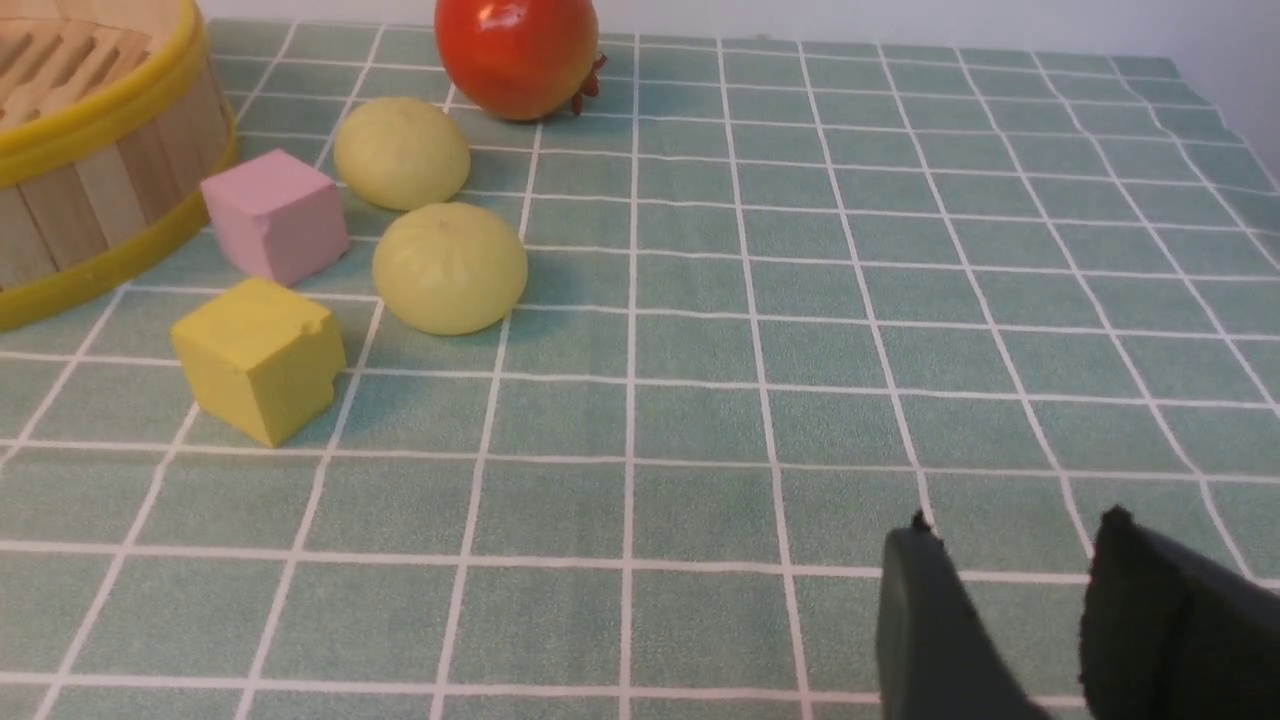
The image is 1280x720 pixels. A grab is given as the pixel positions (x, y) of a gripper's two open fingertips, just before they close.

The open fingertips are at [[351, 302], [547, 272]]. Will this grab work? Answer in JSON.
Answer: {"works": true}

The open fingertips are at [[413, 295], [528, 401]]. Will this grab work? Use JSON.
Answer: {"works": false, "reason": "finger_hits_object"}

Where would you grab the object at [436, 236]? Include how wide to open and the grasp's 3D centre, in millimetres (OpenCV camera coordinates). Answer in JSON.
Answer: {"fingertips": [[333, 315], [561, 265]], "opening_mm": 89, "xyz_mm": [-80, -34, 350]}

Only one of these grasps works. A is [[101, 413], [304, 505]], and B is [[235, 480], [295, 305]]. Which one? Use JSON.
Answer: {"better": "B", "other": "misses"}

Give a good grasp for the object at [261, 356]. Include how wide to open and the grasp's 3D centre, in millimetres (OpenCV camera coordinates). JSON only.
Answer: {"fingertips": [[153, 400], [380, 380]], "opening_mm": 72, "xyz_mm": [-131, 5, 306]}

